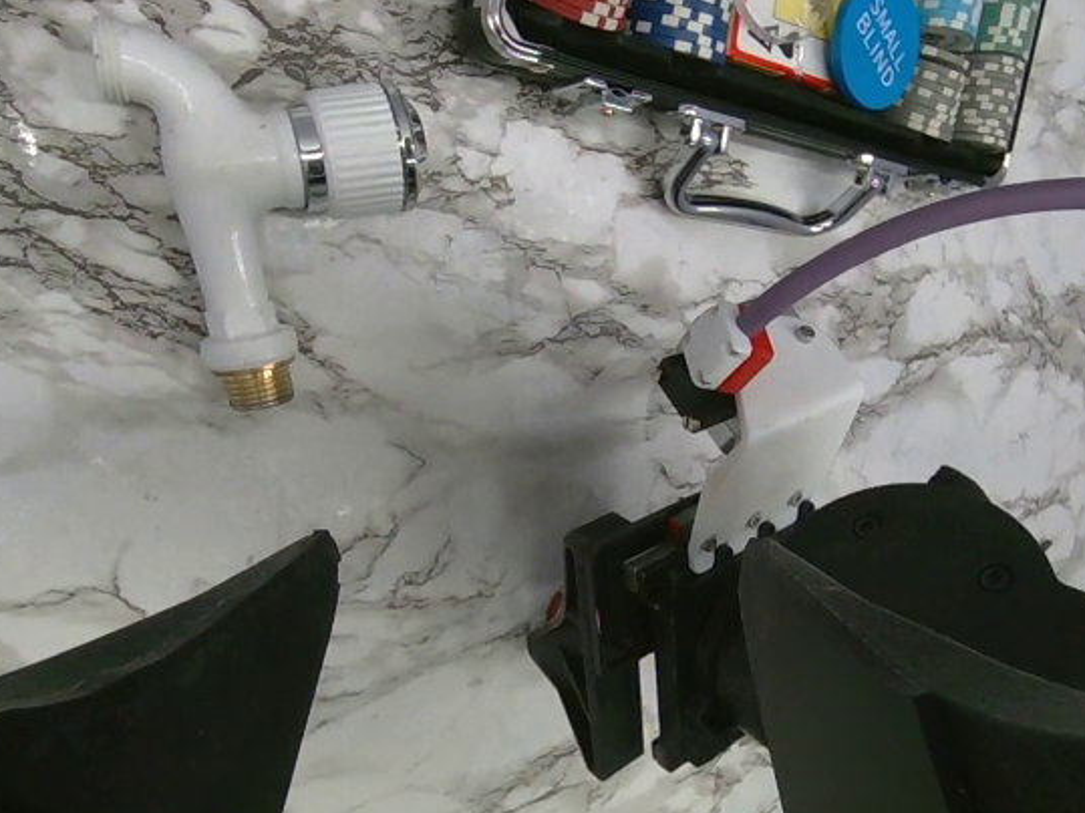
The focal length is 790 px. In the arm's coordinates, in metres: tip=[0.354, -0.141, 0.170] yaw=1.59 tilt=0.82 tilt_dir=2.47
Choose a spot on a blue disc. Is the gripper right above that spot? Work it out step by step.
Blue disc: pixel (876, 27)
Where the gripper would land: (300, 414)
Offset right in the image ≈ 0.228 m
Offset up in the image ≈ 0.142 m
Image right, in the arm's axes = (cos(yaw), sin(yaw)) = (cos(1.59), sin(1.59)) = (-0.019, 1.000)
Image up, in the arm's axes = (-sin(yaw), cos(yaw)) = (-1.000, -0.019)
Move = offset right * image right + offset up * image up = 0.228 * (-0.019, 1.000) + 0.142 * (-1.000, -0.019) = (-0.146, 0.225) m
Goal = tip + move = (0.354, -0.141) + (-0.146, 0.225) = (0.208, 0.084) m
Distance to move = sqrt((-0.146)^2 + 0.225^2) = 0.268 m
Lined up (within 0.02 m)? 0.268 >= 0.02, so no
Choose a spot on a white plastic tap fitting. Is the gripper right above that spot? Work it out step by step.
White plastic tap fitting: pixel (345, 155)
Where the gripper would land: (300, 414)
Offset right in the image ≈ 0.009 m
Offset up in the image ≈ 0.082 m
Image right, in the arm's axes = (cos(yaw), sin(yaw)) = (cos(1.59), sin(1.59)) = (-0.019, 1.000)
Image up, in the arm's axes = (-sin(yaw), cos(yaw)) = (-1.000, -0.019)
Move = offset right * image right + offset up * image up = 0.009 * (-0.019, 1.000) + 0.082 * (-1.000, -0.019) = (-0.082, 0.007) m
Goal = tip + move = (0.354, -0.141) + (-0.082, 0.007) = (0.272, -0.134) m
Distance to move = sqrt((-0.082)^2 + 0.007^2) = 0.082 m
Lined up (within 0.02 m)? 0.082 >= 0.02, so no
